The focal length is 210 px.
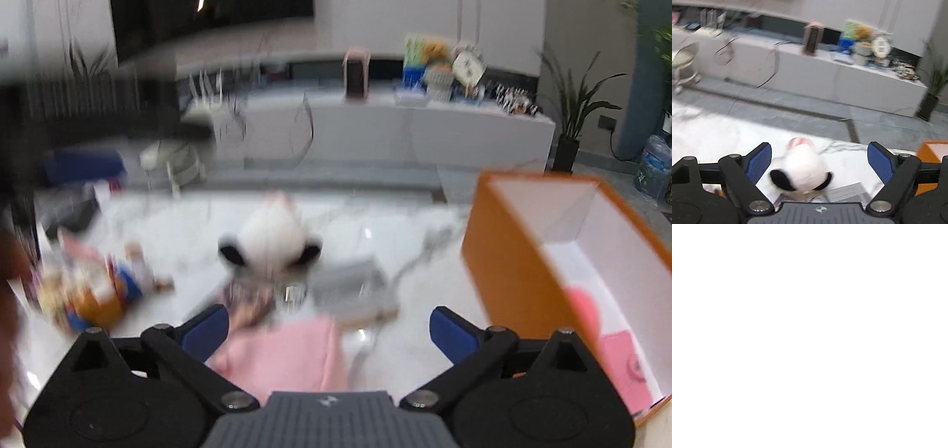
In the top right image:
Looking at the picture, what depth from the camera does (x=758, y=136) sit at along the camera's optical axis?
45.8cm

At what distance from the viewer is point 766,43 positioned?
1398 mm

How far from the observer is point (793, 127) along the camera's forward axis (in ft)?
3.90

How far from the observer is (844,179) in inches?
16.10

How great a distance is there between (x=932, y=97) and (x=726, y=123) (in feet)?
5.61

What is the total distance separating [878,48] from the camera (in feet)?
4.85

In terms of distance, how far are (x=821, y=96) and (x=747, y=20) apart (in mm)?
846

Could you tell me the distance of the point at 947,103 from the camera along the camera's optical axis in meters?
1.91

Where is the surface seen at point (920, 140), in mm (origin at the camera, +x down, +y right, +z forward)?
(226, 814, 1371)

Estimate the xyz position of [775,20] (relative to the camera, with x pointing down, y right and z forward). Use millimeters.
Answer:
(-715, -273, 1491)

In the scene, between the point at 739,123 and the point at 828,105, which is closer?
the point at 739,123

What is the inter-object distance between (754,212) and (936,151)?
45.6 centimetres

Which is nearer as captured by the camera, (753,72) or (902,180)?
(902,180)

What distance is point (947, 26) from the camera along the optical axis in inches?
57.46

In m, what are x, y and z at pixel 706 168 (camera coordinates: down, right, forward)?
(0.028, -0.051, 0.089)

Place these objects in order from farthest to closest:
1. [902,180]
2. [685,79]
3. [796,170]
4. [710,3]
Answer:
[710,3] > [685,79] > [796,170] > [902,180]

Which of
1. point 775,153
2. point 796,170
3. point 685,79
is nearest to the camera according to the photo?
point 796,170

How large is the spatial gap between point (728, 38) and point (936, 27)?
1725 mm

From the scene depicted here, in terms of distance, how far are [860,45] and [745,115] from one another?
0.94 meters

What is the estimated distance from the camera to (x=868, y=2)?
1392 millimetres

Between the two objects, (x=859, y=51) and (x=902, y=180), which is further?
(x=859, y=51)

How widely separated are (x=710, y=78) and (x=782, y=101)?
583 millimetres

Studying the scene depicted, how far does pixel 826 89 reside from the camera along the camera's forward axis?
1.50 m
